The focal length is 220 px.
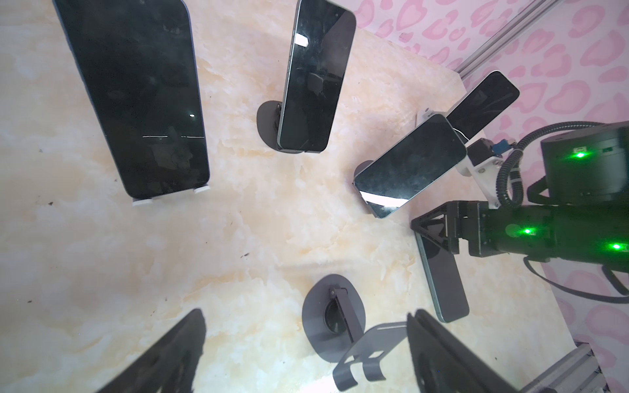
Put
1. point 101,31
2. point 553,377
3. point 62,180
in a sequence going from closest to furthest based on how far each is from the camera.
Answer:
point 101,31 → point 62,180 → point 553,377

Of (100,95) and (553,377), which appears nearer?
(100,95)

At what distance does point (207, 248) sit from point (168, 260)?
0.04 meters

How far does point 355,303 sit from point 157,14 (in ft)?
1.04

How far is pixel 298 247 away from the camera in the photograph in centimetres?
27.2

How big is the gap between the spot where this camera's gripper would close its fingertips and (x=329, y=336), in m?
0.19

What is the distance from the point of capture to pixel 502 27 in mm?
604

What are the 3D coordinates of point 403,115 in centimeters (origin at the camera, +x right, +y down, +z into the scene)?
(21.0, -16.4, 47.4)

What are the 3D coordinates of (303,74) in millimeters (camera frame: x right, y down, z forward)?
(-3, -125, 241)

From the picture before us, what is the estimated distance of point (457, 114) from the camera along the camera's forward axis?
39.2cm

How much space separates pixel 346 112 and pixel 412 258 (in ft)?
0.84

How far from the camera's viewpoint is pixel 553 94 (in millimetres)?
547

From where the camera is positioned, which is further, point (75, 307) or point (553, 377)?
point (553, 377)

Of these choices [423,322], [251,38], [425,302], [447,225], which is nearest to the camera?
[423,322]

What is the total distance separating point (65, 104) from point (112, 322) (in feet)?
0.66

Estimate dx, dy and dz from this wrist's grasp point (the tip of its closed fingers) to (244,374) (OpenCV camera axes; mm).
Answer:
(-57, 105, 113)

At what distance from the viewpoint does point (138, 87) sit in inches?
6.34

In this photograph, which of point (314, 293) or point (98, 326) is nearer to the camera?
point (98, 326)

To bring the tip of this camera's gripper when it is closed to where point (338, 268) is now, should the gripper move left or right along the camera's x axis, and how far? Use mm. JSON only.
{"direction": "right", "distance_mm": 43}

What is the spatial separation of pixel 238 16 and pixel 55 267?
388 millimetres

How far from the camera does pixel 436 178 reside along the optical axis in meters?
0.30

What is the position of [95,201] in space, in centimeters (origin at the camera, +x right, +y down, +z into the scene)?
(-19.4, 0.4, 20.2)

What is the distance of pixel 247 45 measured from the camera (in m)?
0.35

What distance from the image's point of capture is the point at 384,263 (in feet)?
1.05

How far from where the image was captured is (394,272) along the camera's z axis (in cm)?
32.0

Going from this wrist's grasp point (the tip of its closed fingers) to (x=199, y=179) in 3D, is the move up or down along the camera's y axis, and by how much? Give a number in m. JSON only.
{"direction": "up", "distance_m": 0.067}

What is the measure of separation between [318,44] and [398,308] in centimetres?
32.4
